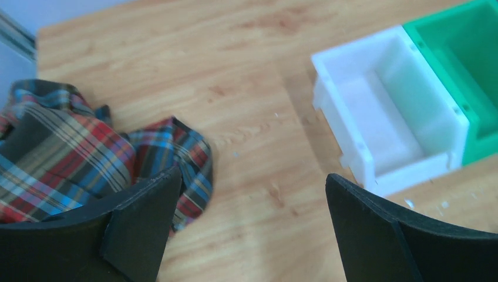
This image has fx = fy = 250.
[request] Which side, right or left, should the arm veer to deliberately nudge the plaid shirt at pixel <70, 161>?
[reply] left
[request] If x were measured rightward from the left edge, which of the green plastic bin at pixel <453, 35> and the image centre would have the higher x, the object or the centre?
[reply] the object
